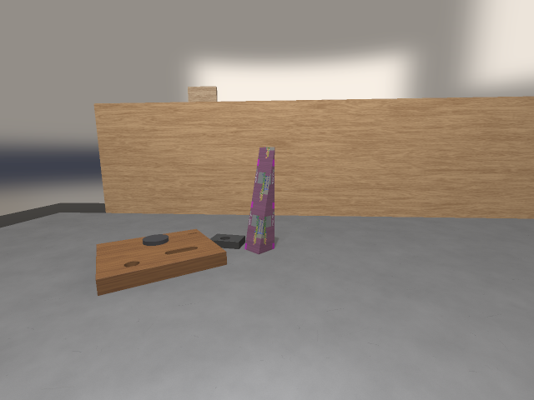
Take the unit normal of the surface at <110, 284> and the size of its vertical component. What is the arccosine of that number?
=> 90°.
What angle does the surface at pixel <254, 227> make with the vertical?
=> 12°.
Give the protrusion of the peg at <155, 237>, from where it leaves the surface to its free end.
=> 0.8 cm.
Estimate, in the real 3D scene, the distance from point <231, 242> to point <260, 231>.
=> 7.1 cm.
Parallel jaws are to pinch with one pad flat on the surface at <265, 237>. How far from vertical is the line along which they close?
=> 89°.
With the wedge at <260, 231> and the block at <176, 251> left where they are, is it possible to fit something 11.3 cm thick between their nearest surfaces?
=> Nope.
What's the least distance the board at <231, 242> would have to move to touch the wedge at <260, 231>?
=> 1.1 cm.
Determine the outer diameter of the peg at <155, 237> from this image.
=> 4.6 cm.
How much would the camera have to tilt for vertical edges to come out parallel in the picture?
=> 10°.
